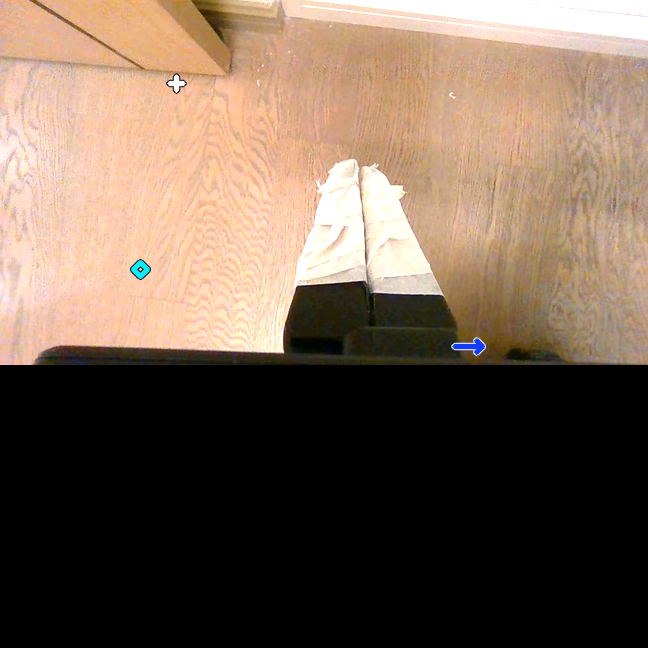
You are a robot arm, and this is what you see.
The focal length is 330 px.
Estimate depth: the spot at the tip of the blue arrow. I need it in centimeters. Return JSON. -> {"answer_cm": 58.1}
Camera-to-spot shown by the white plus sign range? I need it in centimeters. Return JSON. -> {"answer_cm": 59.2}
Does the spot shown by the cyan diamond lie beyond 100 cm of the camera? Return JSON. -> {"answer": false}
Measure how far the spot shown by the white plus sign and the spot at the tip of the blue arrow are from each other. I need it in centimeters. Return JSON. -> {"answer_cm": 72.3}
